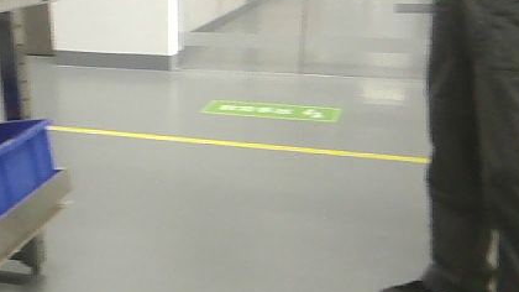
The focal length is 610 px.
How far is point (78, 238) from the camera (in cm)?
210.6
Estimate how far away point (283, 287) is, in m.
1.78
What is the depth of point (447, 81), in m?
1.45
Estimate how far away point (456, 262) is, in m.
1.55
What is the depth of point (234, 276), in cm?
184.1
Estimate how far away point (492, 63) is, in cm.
125.8
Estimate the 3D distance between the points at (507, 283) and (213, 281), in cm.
80.3
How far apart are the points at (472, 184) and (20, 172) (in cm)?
111.4
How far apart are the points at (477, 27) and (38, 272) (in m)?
1.34
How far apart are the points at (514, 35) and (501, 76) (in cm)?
8.1
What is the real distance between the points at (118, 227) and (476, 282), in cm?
116.4
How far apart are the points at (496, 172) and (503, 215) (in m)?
0.10
